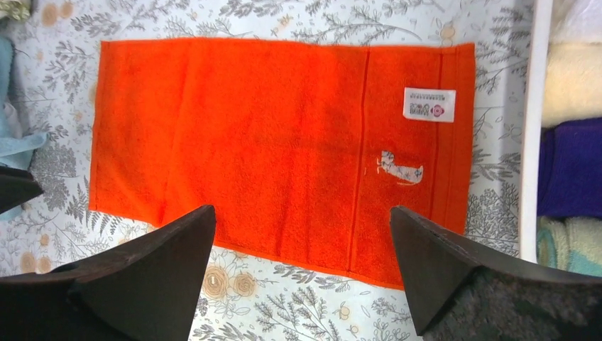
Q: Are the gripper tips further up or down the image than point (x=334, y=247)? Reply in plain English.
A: In the image, the gripper tips appear further up.
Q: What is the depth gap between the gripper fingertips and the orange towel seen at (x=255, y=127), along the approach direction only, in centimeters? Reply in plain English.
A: Close to 18.9 centimetres.
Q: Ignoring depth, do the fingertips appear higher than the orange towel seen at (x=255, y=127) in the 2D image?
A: No.
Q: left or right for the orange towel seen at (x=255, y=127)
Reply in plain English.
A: Should be left.
